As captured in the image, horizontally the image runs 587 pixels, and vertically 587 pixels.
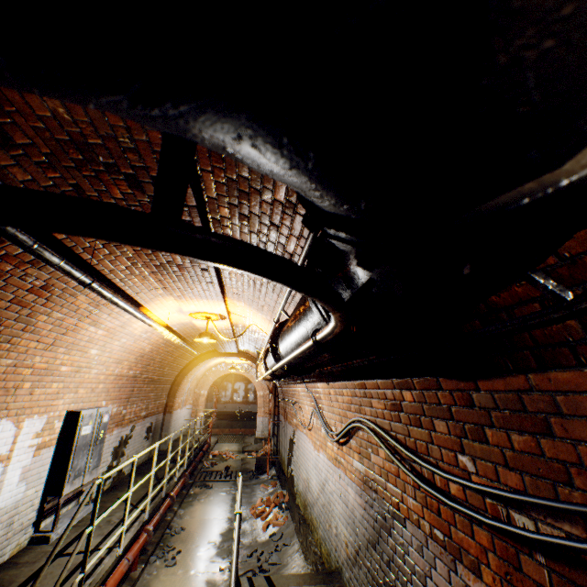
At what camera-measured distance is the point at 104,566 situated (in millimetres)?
4047

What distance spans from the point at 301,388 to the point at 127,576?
177 inches

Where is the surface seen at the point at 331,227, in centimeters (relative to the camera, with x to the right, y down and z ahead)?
(6, -10, 45)

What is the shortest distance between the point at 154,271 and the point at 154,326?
5.23 ft

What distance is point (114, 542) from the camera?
4.64 metres

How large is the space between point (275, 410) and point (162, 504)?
566cm

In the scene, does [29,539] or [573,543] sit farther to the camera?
[29,539]

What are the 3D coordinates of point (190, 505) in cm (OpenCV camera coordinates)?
(-305, 627, 867)

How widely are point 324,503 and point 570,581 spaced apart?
4.44 metres

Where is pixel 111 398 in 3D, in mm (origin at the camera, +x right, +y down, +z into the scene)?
(-4209, 2428, 6785)

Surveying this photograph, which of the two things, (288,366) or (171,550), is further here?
(171,550)

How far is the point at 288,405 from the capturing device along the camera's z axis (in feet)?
30.9

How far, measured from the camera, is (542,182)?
0.95ft

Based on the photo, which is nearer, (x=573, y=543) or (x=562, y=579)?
(x=573, y=543)

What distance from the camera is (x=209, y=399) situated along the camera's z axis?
31.2 meters

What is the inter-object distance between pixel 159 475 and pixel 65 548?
12.7ft

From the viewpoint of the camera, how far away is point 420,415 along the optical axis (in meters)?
2.16

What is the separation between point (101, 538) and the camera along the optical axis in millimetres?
4738

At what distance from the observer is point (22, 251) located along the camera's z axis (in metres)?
2.71

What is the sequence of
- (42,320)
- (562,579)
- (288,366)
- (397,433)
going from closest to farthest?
(562,579) → (397,433) → (288,366) → (42,320)

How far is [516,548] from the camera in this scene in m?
1.43

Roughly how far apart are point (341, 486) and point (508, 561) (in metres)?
2.95

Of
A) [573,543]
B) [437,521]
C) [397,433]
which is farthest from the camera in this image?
[397,433]
